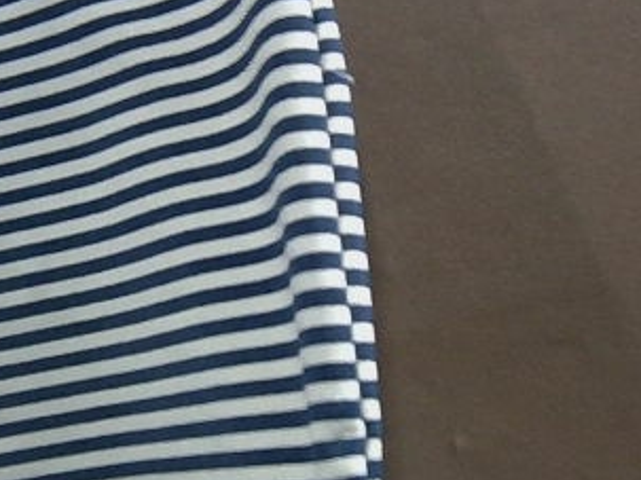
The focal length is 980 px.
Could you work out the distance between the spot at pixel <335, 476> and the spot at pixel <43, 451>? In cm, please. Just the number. 6.8
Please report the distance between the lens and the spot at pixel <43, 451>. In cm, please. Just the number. 20.9
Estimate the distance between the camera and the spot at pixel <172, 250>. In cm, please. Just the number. 20.5
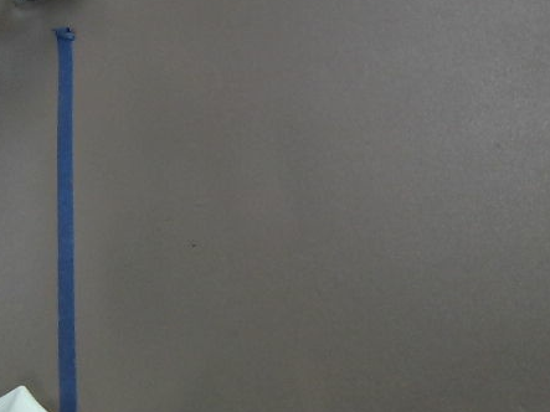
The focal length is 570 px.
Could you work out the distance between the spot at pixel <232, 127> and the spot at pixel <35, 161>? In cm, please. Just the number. 12.2
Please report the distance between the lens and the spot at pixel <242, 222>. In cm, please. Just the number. 28.5
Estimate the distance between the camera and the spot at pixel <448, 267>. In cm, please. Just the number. 25.2
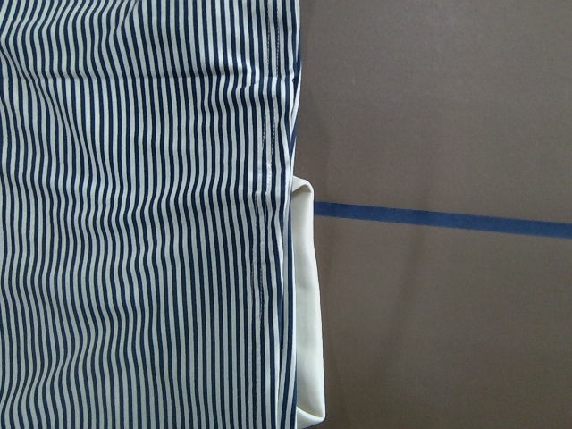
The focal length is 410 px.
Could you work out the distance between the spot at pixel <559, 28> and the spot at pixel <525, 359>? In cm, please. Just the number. 22.1
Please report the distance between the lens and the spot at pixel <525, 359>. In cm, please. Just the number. 27.2
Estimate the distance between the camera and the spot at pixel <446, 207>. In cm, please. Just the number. 27.7
